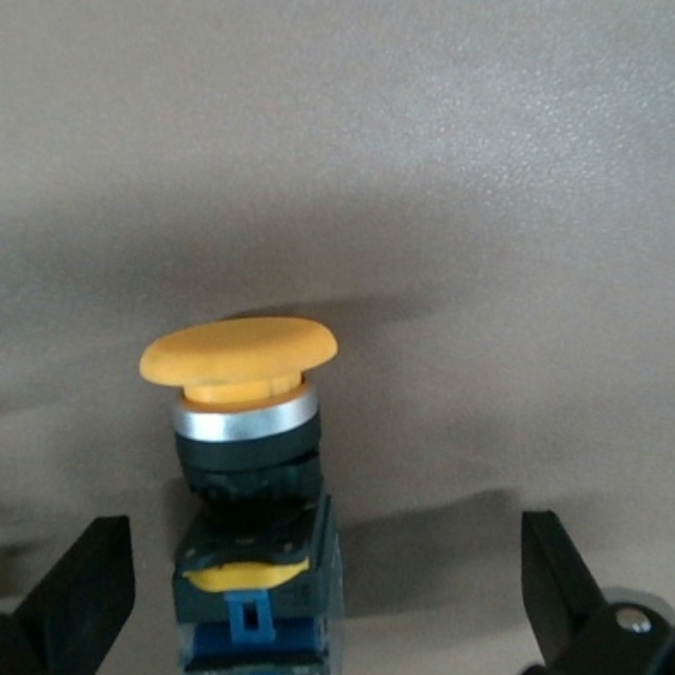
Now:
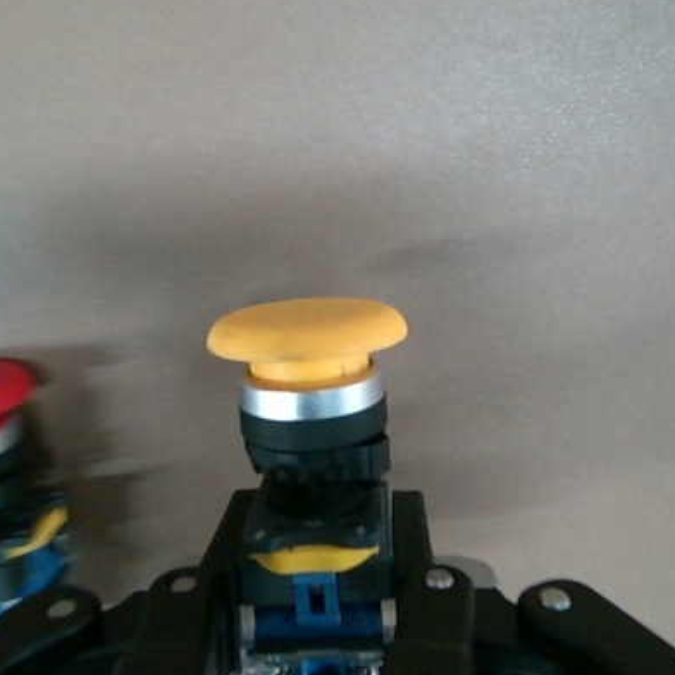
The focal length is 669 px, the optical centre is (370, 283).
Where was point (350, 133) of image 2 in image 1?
[283, 154]
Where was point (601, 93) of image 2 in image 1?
[579, 117]
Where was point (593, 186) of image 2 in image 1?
[568, 225]
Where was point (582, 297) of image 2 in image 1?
[554, 354]
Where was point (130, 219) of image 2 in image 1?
[22, 247]
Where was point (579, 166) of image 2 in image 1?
[552, 200]
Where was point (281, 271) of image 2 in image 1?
[198, 313]
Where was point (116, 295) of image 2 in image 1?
[3, 335]
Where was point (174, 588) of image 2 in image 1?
on the gripper
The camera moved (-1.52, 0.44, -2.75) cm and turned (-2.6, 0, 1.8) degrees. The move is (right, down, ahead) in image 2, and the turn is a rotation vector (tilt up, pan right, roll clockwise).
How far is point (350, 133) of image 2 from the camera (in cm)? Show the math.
Same point in image 1: (283, 154)
Lens distortion: small
With the camera's turn undone = (283, 154) rotated by (2.6, 0, -1.8) degrees = (278, 125)
Parallax in x = 278 − 350 = -72 px
Pixels from centre = 278 − 370 = -92 px
Depth = (focal length × move right − pixels from centre × move ahead) ÷ parallax = (669 × (-1.52) − (-92) × (-2.75)) ÷ (-72) = (-1016.88 − 253) ÷ (-72) = -1269.88 ÷ (-72) = 17.6 cm
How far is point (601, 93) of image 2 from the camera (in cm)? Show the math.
Same point in image 1: (579, 117)
Lens distortion: small
With the camera's turn undone = (579, 117) rotated by (2.6, 0, -1.8) degrees = (576, 78)
Parallax in x = 576 − 601 = -25 px
Pixels from centre = 576 − 370 = 206 px
Depth = (focal length × move right − pixels from centre × move ahead) ÷ parallax = (669 × (-1.52) − 206 × (-2.75)) ÷ (-25) = (-1016.88 − (-566.5)) ÷ (-25) = -450.38 ÷ (-25) = 18.0 cm
